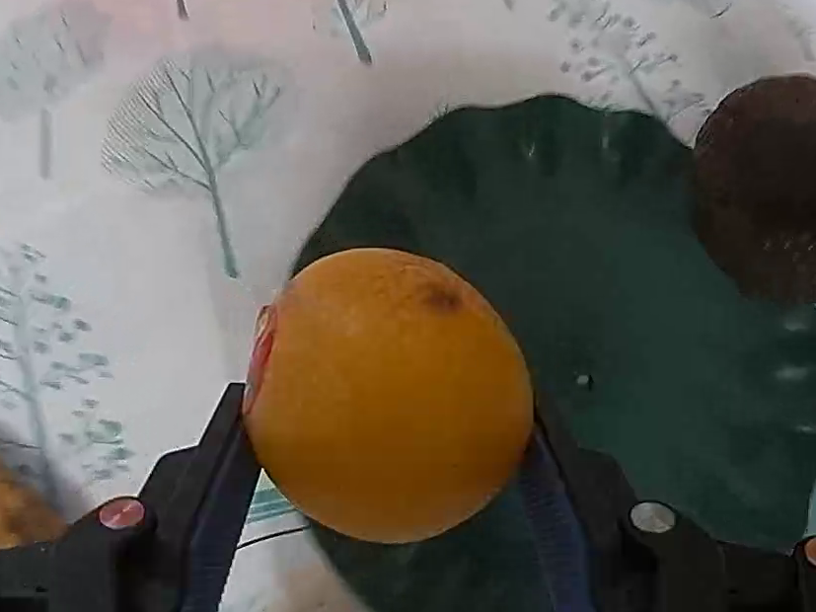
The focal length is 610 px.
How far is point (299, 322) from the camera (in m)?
0.096
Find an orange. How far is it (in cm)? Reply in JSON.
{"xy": [390, 408], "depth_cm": 8.7}
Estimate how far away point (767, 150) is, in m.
0.108
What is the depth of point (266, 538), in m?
0.211
